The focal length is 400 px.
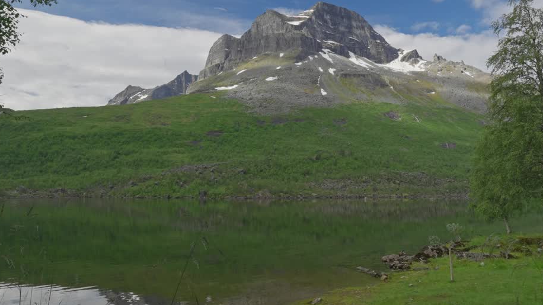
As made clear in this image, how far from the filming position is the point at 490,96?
3218cm

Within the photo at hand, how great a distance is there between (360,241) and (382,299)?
2708 centimetres

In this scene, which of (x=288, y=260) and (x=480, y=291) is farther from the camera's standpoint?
(x=288, y=260)

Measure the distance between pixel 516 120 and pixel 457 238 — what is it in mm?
14569

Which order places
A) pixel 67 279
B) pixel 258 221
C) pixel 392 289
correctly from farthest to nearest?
pixel 258 221 > pixel 67 279 > pixel 392 289

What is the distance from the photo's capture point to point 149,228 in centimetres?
5583

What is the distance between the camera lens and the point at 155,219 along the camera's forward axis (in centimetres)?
6665

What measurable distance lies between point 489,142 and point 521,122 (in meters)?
5.32

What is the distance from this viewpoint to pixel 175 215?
73.3 m

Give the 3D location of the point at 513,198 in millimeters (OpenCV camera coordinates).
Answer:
(21845, 4126, 34431)

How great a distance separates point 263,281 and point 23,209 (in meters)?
70.0

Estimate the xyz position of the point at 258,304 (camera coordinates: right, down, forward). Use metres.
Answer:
(-0.63, 8.10, 21.35)

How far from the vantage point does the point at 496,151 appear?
32.5m

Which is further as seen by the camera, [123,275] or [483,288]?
[123,275]

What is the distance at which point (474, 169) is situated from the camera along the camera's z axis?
43.9 m

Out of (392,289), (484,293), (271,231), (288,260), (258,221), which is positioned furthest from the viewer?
(258,221)

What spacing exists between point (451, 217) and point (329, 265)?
49483 mm

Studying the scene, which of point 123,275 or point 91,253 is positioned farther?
point 91,253

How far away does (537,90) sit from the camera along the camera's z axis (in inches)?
1160

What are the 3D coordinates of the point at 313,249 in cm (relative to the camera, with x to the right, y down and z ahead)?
(426, 965, 3943)

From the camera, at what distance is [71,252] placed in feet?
121

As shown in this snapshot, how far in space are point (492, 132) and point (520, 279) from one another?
16.5 meters

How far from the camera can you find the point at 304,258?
3481cm
